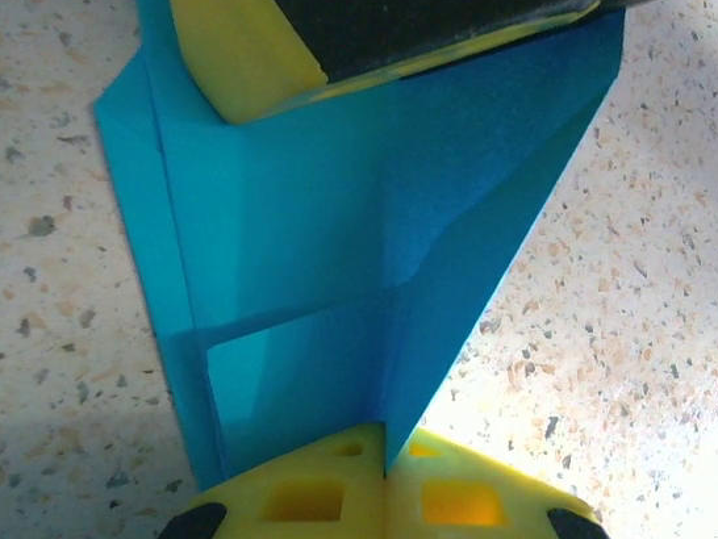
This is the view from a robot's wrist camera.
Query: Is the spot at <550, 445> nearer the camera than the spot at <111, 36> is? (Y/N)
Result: N
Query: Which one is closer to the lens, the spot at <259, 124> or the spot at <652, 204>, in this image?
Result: spot at <259, 124>
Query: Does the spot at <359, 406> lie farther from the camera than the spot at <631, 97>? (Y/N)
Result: N
